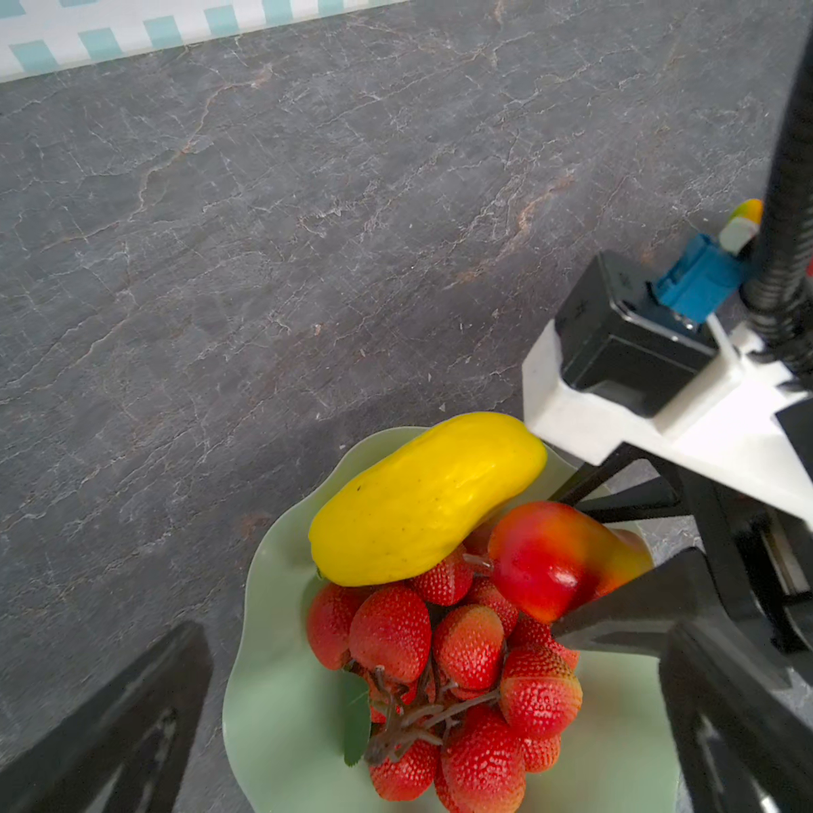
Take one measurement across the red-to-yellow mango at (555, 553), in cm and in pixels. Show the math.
Real span: about 5.5 cm
Edge pixels: (496, 585), (605, 527)
Span in pixels = sqrt((605 - 496)^2 + (585 - 527)^2) = 123 px
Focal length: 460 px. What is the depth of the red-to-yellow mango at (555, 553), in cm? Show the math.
Depth = focal length * real span / span in pixels = 460 * 5.5 / 123 = 20.6 cm
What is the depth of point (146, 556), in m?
0.285
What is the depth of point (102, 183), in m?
0.383
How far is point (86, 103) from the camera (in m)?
0.412
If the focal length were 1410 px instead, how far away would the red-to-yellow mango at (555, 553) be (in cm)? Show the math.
Depth = focal length * real span / span in pixels = 1410 * 5.5 / 123 = 63.0 cm
